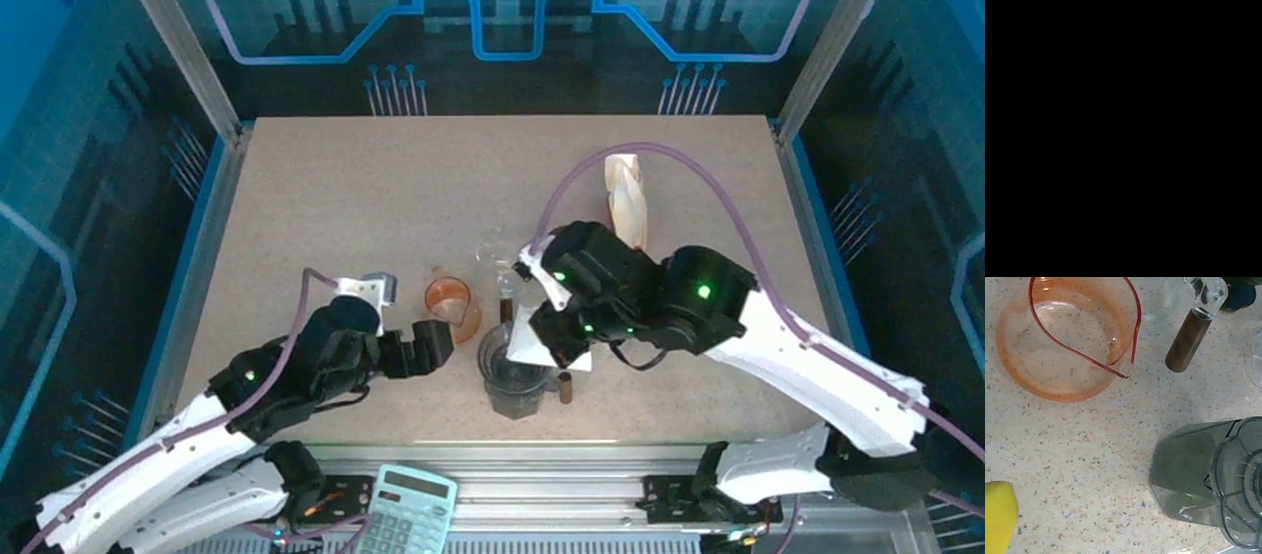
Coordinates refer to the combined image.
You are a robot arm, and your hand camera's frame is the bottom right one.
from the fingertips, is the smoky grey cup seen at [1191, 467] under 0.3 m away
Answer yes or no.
Yes.
